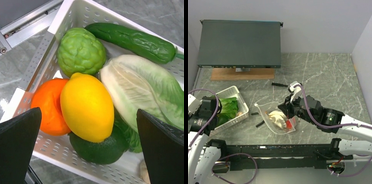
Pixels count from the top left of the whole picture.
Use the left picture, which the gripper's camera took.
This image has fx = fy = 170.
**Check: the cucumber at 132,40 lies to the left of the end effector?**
no

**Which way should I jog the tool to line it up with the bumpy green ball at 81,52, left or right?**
That's left.

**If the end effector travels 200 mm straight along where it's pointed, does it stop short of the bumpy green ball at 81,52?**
no

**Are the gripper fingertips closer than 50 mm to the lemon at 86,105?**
yes

